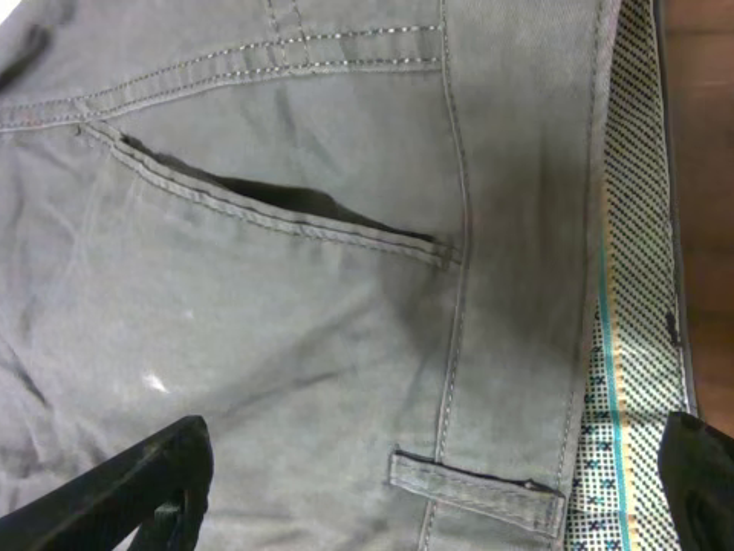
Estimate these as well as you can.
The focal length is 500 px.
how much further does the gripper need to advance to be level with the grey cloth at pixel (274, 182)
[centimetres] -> 12 cm.
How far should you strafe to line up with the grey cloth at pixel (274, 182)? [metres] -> Left 0.06 m.
